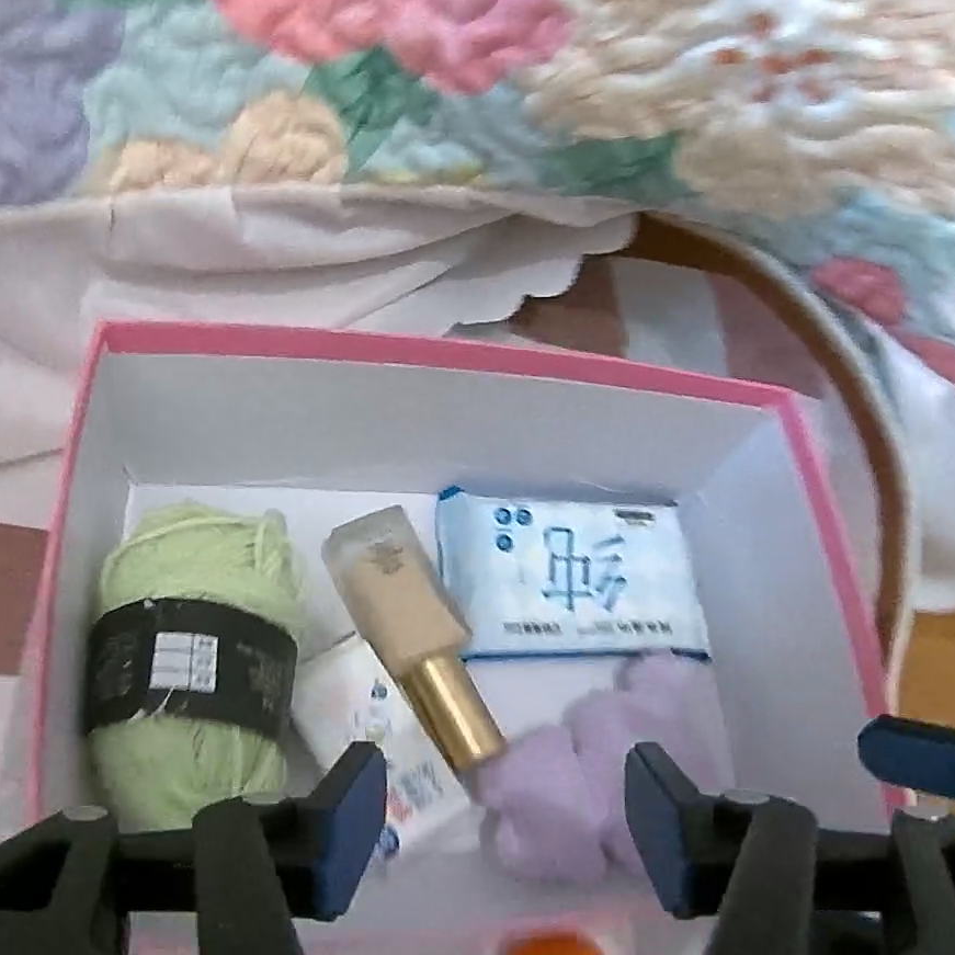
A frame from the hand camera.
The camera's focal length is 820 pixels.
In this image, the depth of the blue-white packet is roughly 35.9 cm.
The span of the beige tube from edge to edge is 3.4 cm.
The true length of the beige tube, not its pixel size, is 10.8 cm.
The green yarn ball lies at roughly 22.9 cm from the camera.
